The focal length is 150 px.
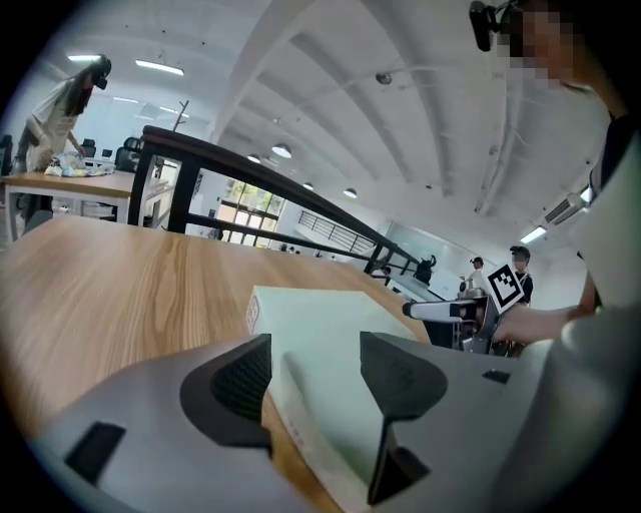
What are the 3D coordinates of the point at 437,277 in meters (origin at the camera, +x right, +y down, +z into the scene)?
(1.181, 0.176, 1.301)

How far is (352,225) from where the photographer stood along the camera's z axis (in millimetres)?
929

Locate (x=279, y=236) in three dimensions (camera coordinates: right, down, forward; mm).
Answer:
(-186, -106, 693)

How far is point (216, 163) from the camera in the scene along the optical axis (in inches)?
14.82

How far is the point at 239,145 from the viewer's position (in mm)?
5429

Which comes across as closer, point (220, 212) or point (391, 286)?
point (391, 286)

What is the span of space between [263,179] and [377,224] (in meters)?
6.859

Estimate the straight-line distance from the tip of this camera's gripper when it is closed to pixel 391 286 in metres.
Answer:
1.252

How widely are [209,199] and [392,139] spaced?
7.898m

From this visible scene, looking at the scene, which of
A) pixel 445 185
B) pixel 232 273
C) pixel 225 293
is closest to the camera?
pixel 225 293

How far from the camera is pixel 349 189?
5.596 meters

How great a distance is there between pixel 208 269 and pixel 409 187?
23.032ft

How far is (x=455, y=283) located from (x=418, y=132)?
3.736 metres

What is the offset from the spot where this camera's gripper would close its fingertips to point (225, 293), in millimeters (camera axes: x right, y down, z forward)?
(-169, 4, 124)

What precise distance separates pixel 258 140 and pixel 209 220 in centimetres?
760.1

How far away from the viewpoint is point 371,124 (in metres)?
2.970

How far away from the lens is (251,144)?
5641 millimetres

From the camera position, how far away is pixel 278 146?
10.871ft

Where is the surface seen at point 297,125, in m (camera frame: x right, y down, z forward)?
(-0.731, -4.532, 4.129)

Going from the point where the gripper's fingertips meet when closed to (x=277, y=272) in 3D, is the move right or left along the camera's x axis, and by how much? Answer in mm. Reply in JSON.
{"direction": "left", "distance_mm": 122}

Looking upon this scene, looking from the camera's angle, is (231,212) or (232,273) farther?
(231,212)

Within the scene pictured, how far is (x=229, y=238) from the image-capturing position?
7.838m

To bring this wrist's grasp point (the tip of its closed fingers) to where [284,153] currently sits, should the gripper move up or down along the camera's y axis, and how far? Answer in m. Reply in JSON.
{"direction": "up", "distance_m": 2.893}

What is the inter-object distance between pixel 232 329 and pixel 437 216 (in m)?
6.611

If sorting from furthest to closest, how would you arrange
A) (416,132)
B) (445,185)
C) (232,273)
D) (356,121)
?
(445,185) > (356,121) > (416,132) > (232,273)

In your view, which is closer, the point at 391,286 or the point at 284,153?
the point at 391,286

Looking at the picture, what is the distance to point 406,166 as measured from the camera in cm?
437.5
